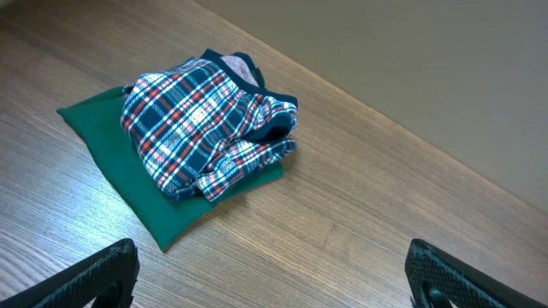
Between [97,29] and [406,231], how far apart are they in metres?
0.642

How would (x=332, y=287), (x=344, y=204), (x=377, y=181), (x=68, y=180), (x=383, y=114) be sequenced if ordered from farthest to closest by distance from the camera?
(x=383, y=114), (x=377, y=181), (x=344, y=204), (x=332, y=287), (x=68, y=180)

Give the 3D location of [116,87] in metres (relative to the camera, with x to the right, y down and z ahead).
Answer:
(-0.249, -0.106, 0.435)

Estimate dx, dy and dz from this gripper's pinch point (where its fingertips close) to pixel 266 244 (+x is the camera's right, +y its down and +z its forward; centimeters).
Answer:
(-1.0, 9.6, 30.6)

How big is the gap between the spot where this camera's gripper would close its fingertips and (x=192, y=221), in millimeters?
283

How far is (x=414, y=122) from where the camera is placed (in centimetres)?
58.0

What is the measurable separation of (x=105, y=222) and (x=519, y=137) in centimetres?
69.7

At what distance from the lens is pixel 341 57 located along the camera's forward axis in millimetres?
539

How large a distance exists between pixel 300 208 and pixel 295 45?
0.328 metres

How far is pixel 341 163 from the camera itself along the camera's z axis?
50.5 cm

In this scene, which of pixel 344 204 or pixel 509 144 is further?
pixel 509 144

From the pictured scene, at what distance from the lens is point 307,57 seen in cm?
57.1

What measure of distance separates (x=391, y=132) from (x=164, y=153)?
45.8 centimetres

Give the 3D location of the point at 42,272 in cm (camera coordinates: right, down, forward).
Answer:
(-26.3, 13.4, 31.1)

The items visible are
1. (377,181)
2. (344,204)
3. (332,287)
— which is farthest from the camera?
(377,181)

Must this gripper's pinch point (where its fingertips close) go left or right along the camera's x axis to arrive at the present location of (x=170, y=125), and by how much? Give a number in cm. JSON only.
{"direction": "left", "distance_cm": 11.9}

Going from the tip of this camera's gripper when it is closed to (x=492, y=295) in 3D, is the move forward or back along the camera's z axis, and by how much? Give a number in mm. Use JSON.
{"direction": "back", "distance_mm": 36}

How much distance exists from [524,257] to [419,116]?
0.343 meters

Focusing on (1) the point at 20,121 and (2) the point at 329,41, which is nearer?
(1) the point at 20,121

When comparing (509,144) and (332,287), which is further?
(509,144)

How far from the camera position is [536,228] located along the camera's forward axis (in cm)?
58.9

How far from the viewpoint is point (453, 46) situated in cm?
43.8

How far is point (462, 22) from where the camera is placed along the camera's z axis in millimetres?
408

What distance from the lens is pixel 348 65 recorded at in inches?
21.37

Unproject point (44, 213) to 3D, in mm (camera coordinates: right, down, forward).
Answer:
(-281, 72, 335)

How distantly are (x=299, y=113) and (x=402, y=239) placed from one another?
28.8 cm

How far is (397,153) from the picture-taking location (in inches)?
22.01
